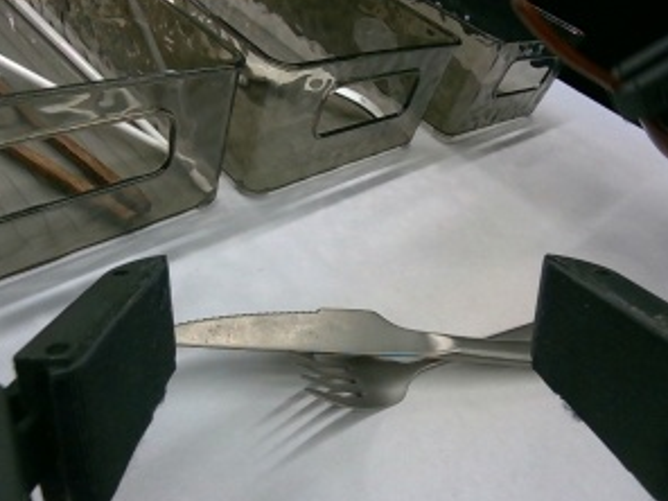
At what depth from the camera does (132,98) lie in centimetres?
16.8

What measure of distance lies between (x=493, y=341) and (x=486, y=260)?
72mm

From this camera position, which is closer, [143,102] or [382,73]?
[143,102]

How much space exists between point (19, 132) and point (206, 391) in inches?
4.17

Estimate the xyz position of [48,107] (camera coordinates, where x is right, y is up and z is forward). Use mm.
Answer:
(-89, 45, 148)

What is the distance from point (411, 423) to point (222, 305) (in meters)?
0.090

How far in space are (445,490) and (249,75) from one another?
7.31 inches

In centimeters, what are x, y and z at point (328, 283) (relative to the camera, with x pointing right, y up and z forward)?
(-0.3, -1.6, 23.3)

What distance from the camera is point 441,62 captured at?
29.7 cm

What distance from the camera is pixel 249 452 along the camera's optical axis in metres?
0.166

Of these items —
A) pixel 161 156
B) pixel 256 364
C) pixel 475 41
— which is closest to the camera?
pixel 256 364

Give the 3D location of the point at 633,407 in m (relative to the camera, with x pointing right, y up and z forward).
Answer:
(0.046, -0.024, 0.077)

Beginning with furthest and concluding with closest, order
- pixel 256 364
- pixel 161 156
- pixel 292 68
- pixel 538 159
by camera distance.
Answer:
pixel 538 159 → pixel 161 156 → pixel 292 68 → pixel 256 364

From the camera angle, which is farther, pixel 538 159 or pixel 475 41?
pixel 538 159

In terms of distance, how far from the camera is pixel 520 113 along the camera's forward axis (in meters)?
0.435

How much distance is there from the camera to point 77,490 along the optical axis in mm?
65

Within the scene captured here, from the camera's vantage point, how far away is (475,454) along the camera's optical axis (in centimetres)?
19.2

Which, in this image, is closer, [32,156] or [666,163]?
[32,156]

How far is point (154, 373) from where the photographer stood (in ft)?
0.284

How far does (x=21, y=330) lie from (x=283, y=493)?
10.9 cm

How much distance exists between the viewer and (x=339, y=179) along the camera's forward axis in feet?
0.971

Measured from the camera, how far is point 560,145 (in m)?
0.432

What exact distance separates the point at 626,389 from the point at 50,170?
9.25 inches
